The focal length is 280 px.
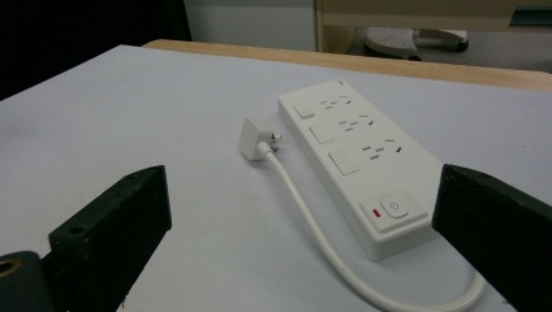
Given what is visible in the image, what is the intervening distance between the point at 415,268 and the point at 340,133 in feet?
0.427

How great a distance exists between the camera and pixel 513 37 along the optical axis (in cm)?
179.5

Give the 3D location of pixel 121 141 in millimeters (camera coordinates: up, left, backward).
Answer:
(18, 192, -352)

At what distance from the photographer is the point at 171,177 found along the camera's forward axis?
28.8 centimetres

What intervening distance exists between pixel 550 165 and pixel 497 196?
9.58 inches

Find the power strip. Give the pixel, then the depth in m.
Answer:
[352,139], 0.260 m

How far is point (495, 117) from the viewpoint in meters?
0.294

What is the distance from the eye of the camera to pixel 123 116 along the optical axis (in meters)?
0.400

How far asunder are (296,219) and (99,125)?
1.045 feet

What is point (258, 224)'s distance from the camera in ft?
0.760

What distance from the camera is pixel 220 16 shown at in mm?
1644

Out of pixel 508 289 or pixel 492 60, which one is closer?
pixel 508 289

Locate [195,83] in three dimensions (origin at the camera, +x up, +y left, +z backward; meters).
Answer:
(0.114, 0.126, -0.448)

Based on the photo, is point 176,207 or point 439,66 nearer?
point 176,207

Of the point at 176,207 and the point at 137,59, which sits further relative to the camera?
the point at 137,59

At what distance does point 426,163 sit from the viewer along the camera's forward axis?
0.227 metres

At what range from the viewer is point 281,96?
1.103 ft

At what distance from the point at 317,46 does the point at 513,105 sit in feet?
4.335
